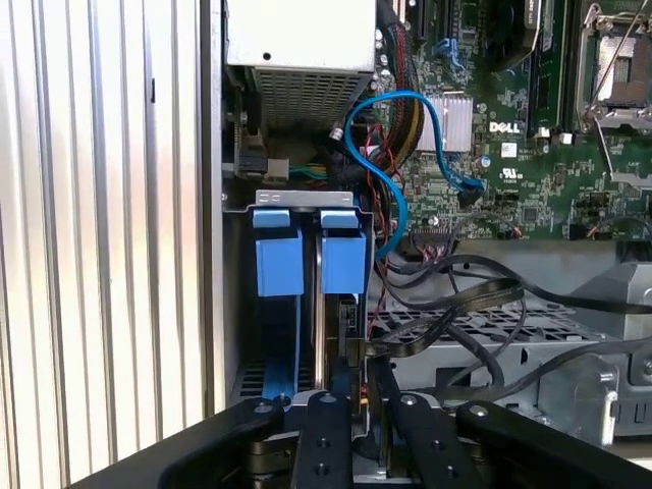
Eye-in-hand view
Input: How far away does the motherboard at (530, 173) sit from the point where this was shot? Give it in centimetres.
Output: It's 33.5 centimetres away.
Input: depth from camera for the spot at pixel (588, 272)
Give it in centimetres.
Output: I'd say 36.4 centimetres.
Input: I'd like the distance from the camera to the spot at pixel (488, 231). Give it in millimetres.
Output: It's 336 millimetres away.
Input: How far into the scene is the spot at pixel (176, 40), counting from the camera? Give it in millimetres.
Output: Somewhere near 314 millimetres.
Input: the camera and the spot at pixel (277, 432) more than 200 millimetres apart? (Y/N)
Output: N
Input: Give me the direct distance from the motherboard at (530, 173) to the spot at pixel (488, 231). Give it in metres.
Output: Roughly 0.060 metres in a straight line.
